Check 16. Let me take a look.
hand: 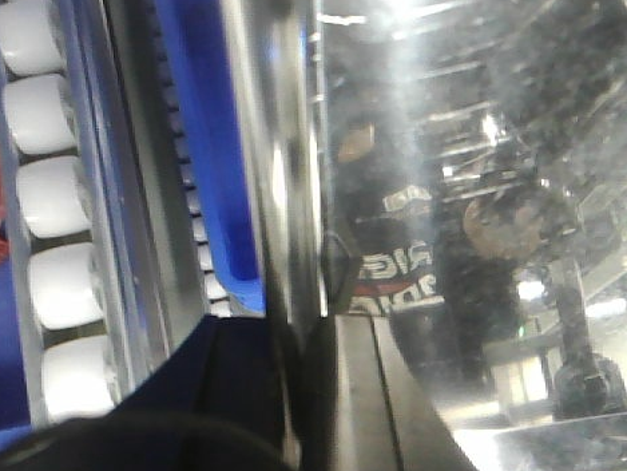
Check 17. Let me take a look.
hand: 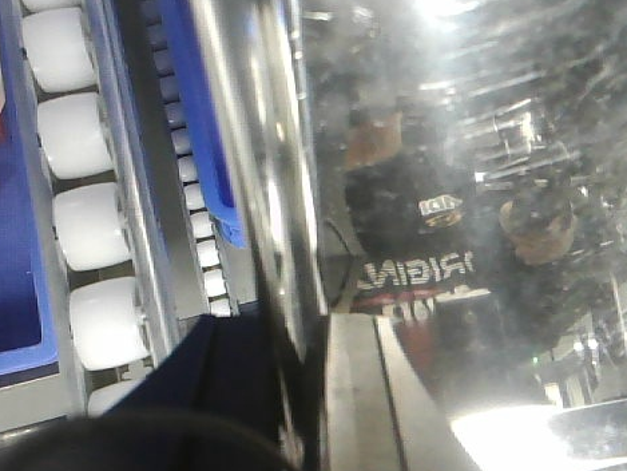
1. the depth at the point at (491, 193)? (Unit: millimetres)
165 mm
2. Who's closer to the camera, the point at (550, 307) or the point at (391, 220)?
the point at (391, 220)
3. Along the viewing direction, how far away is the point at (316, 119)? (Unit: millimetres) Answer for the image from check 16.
102 mm
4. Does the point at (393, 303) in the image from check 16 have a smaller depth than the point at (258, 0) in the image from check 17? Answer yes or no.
no
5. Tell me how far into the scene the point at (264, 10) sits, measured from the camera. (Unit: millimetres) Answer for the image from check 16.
78 mm
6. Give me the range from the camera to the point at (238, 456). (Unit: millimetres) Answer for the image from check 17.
75 mm
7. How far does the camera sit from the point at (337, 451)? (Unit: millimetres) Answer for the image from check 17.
81 mm
